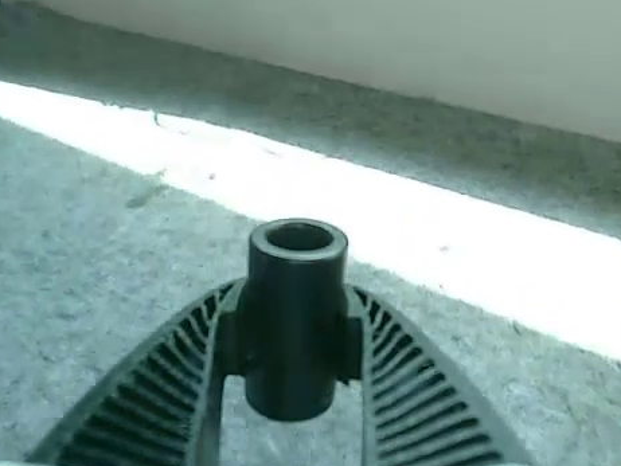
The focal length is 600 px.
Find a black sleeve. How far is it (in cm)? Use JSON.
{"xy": [293, 309], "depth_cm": 10.9}
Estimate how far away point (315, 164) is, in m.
0.416
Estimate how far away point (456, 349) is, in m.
0.280
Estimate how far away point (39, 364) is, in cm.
27.3
